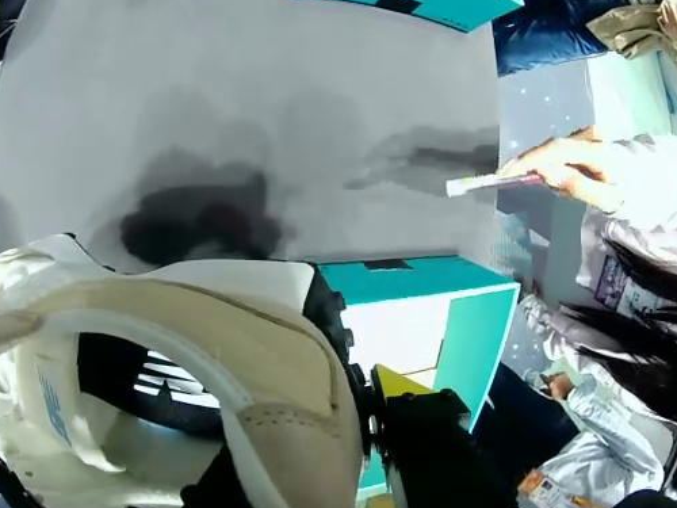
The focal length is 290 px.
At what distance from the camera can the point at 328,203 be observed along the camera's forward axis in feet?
1.236

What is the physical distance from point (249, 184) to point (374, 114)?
19.1cm

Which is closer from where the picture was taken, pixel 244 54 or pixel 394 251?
pixel 244 54

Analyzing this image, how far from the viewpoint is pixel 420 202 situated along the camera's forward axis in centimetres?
40.6

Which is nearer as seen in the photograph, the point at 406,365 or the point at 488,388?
the point at 488,388

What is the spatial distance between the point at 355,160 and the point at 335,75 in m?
0.124

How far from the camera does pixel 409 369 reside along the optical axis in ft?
1.566

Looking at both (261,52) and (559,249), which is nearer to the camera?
(261,52)

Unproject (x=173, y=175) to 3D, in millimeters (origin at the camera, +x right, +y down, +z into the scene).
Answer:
(-213, -103, 318)

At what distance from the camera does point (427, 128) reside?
1.244 ft

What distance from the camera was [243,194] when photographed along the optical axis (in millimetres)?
348

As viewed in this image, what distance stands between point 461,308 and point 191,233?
41.7 centimetres

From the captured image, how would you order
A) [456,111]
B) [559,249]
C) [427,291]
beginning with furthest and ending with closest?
[559,249] → [456,111] → [427,291]

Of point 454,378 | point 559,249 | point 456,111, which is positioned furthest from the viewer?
point 559,249

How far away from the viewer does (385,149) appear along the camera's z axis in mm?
375

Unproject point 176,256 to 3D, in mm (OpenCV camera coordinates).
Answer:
(-219, 2, 345)

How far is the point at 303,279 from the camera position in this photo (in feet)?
0.416

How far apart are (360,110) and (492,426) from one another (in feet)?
3.678

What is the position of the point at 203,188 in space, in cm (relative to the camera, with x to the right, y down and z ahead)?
(-17.3, -8.4, 33.3)

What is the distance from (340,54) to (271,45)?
9.5cm

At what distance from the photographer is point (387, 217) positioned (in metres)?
0.400

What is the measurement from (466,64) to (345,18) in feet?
0.685

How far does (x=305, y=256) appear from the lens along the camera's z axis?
0.388 meters
